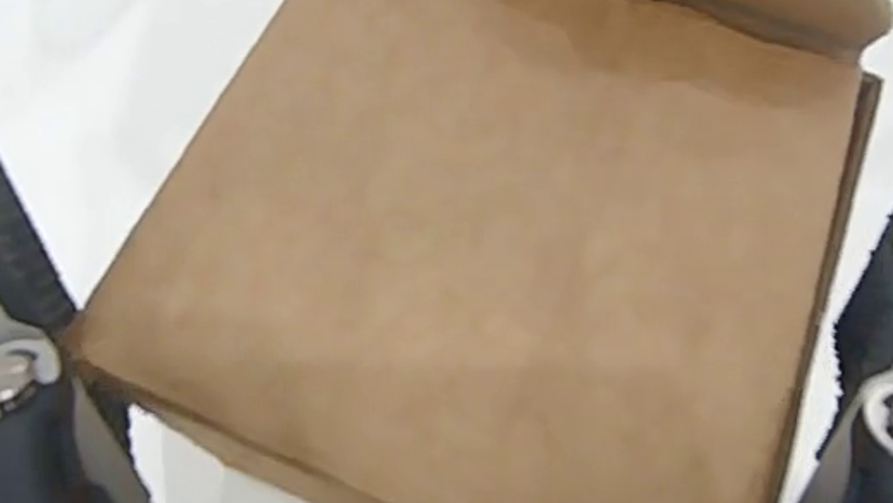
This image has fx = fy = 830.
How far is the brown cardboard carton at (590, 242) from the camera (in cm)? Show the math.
Actual size ≈ 7.9 cm
Opposite edges: (232, 82), (810, 341)
Apparent size = √((810 − 232)² + (341 − 82)²) = 633 px
Depth = focal length × actual size / apparent size = 830 × 7.9 / 633 = 10.4 cm
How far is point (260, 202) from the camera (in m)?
0.10
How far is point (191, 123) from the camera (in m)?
0.20
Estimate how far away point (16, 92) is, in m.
0.20
